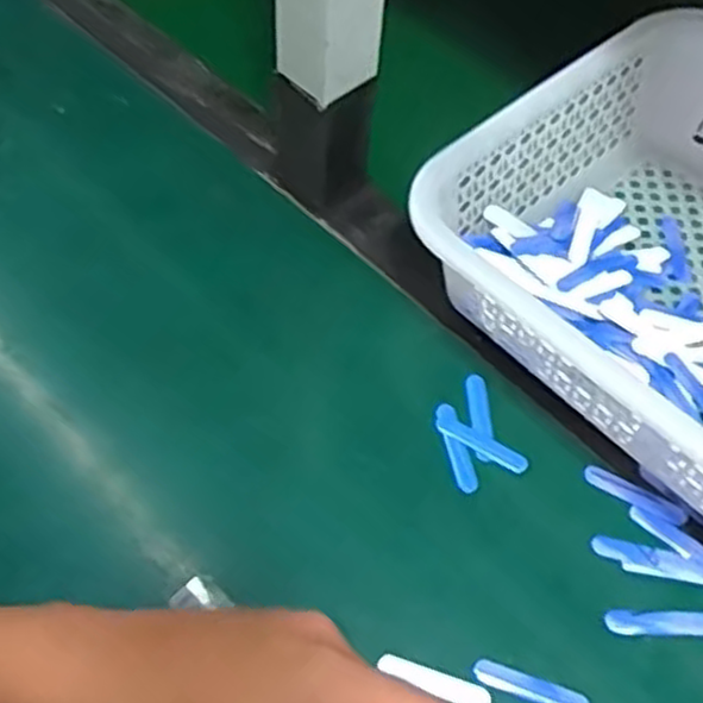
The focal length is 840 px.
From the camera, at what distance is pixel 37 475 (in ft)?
1.394

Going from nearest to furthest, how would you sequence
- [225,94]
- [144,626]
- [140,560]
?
[144,626]
[140,560]
[225,94]

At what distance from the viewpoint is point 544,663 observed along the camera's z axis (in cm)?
40.5

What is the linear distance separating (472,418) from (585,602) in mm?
107

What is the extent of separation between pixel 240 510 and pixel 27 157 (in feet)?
1.001

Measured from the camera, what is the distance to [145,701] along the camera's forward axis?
0.271m

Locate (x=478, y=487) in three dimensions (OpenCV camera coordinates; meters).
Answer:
(0.065, 0.070, 0.443)

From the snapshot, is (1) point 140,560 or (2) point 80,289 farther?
(2) point 80,289

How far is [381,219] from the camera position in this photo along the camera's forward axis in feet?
1.768

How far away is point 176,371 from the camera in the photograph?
0.493 m

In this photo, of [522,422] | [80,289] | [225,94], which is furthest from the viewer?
[225,94]

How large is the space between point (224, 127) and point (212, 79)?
3.4 cm

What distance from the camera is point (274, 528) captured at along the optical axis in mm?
434

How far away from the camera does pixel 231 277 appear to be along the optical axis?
51.8 cm

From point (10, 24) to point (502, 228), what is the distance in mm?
424

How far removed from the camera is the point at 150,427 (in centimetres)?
46.4

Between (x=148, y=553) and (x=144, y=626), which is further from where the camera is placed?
(x=148, y=553)

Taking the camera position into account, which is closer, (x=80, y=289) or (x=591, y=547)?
(x=591, y=547)

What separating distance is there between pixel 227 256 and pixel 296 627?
0.285 metres

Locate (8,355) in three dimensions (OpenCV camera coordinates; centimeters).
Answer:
(-20.0, 0.2, 47.1)

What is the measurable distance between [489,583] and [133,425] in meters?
0.207

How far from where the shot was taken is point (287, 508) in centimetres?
44.1

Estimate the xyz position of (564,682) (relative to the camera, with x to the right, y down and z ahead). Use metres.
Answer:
(0.097, 0.153, 0.398)
